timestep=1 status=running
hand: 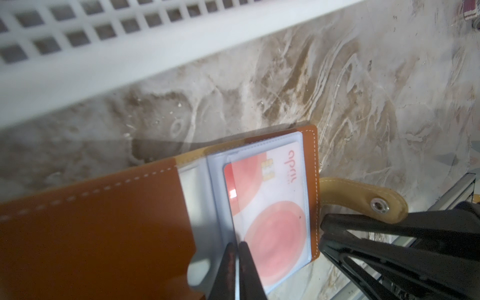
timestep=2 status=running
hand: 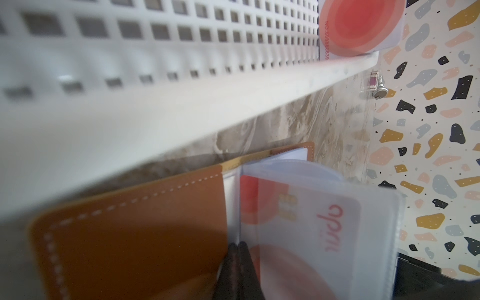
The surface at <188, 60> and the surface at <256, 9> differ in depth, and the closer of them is the surface at <188, 60>.
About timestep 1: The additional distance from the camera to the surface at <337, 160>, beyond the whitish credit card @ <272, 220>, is 4.1 centimetres.
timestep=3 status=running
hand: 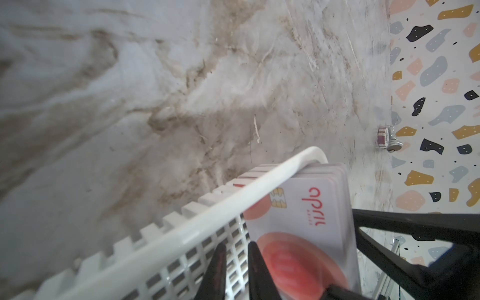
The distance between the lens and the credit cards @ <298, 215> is 8.7 centimetres.
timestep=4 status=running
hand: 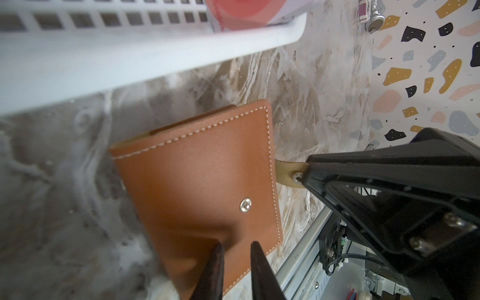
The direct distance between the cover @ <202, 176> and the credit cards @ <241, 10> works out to 8.2 centimetres.
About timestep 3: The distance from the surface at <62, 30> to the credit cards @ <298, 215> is 12.1 centimetres.
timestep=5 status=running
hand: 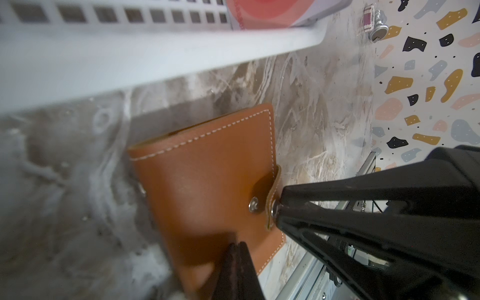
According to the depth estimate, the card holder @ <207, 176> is 7.8 centimetres from the camera.
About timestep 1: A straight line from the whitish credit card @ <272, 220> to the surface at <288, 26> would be 11.4 centimetres long.
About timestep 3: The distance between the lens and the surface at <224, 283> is 7.2 centimetres.
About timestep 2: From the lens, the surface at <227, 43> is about 7.8 centimetres away.
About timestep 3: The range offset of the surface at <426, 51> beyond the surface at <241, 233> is 31.2 centimetres.
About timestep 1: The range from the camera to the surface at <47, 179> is 6.5 centimetres.
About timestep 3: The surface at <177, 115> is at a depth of 8.7 centimetres.
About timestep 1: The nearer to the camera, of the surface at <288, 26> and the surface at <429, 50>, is the surface at <288, 26>.
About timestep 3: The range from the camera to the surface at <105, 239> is 6.8 centimetres.
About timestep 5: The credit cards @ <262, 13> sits 8.6 centimetres from the camera.
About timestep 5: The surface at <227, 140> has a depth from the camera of 8.2 centimetres.
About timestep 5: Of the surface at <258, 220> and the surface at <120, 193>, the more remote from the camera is the surface at <258, 220>.
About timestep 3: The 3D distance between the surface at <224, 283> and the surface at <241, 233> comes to 3.6 centimetres.
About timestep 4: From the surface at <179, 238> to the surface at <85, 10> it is 9.4 centimetres.
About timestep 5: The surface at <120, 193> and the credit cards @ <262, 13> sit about 10.4 centimetres from each other.
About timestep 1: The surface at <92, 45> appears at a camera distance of 6.4 centimetres.
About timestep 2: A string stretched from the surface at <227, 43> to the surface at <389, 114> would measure 65.6 centimetres.
